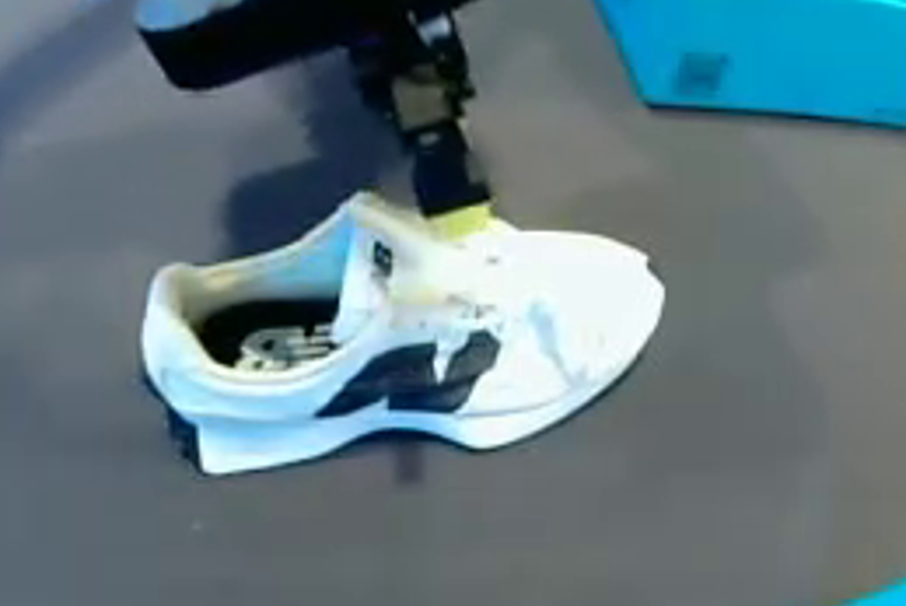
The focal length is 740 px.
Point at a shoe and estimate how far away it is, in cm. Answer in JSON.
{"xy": [400, 341], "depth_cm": 34.7}
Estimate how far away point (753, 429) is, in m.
0.417
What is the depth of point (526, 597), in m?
0.380
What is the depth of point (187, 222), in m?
0.494
